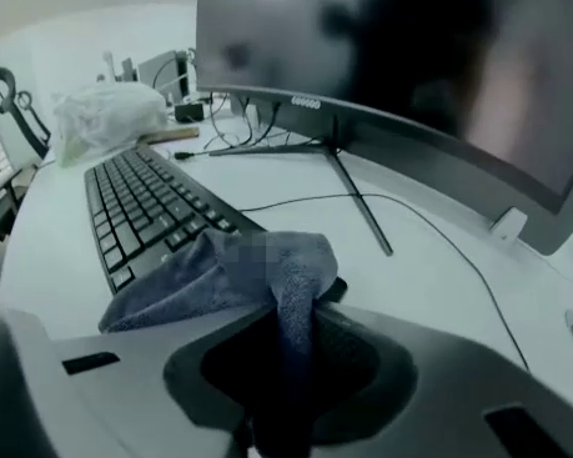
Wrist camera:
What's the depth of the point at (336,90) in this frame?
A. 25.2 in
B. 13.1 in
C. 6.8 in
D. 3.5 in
C. 6.8 in
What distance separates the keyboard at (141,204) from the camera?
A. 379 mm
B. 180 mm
B. 180 mm
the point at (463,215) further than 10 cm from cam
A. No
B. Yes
B. Yes
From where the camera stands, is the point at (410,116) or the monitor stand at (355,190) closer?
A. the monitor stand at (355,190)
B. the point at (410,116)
B. the point at (410,116)
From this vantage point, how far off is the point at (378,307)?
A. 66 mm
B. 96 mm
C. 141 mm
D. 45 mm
C. 141 mm
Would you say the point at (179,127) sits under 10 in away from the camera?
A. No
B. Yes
A. No
